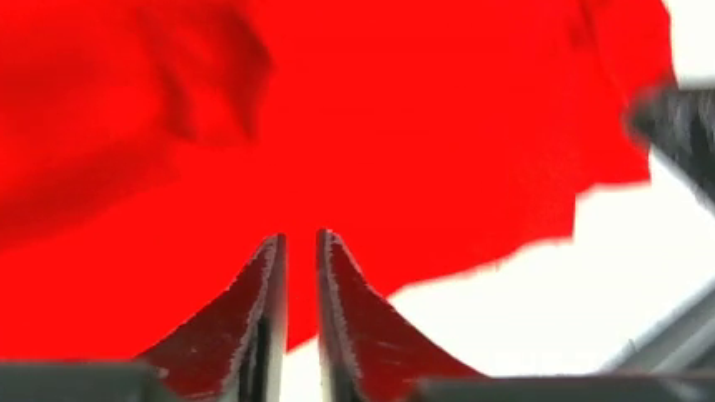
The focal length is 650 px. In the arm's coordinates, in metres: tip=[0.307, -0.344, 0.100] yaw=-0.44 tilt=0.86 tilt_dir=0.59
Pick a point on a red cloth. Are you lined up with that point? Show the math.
Red cloth: at (113, 25)
Where the gripper would land if lowered vertically: (176, 189)
Error right in the image: about -0.018 m
Error up in the image: about 0.052 m
Image right, in the arm's axes = (cos(yaw), sin(yaw)) = (cos(-0.44), sin(-0.44)) = (0.905, -0.426)
Image up, in the arm's axes = (-sin(yaw), cos(yaw)) = (0.426, 0.905)
Move = error right * image right + error up * image up = -0.018 * (0.905, -0.426) + 0.052 * (0.426, 0.905) = (0.006, 0.055) m
New position = tip + move = (0.307, -0.344) + (0.006, 0.055) = (0.313, -0.289) m
Length of the move = sqrt(0.006^2 + 0.055^2) = 0.055 m
Lined up (within 0.02 m)? 0.055 >= 0.02, so no
